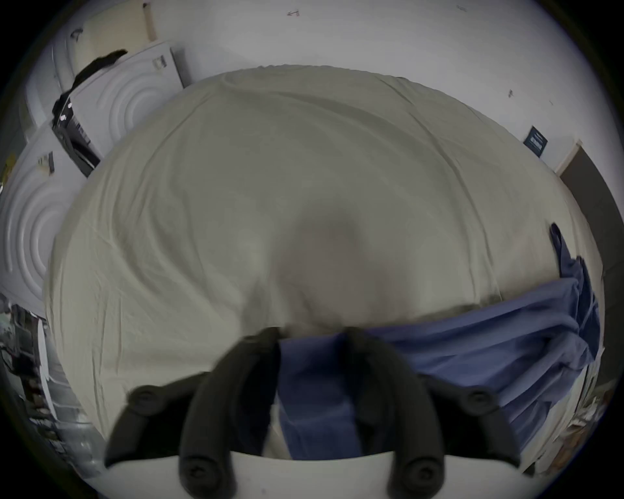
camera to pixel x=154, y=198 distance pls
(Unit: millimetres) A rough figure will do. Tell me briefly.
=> Roughly 167 mm.
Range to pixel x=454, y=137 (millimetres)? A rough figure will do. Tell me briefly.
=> Looks like 221 mm.
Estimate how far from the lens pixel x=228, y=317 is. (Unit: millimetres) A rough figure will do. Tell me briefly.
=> About 116 mm.
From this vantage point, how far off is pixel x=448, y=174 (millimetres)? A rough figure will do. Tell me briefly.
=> 170 mm, roughly.
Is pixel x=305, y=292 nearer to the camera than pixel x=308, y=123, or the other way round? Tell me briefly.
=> Pixel x=305, y=292.
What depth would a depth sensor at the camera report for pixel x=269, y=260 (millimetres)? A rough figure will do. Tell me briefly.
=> Somewhere near 132 mm.
